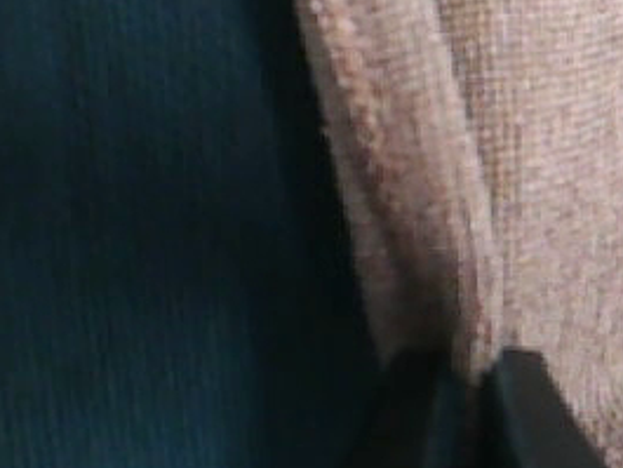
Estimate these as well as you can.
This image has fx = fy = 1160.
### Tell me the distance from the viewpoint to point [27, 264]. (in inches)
5.2

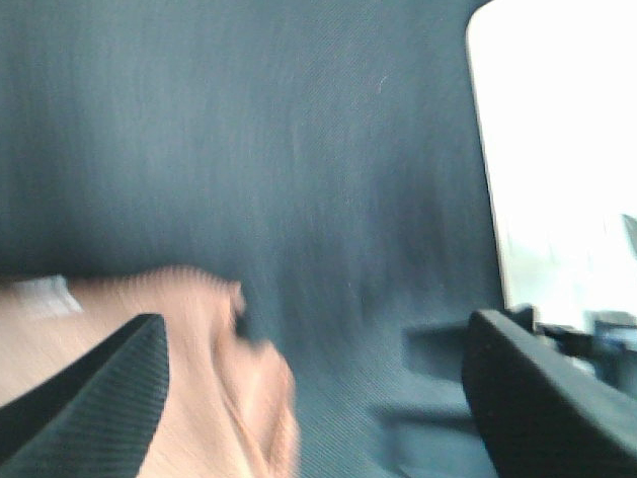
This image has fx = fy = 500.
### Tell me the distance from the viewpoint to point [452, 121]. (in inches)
16.0

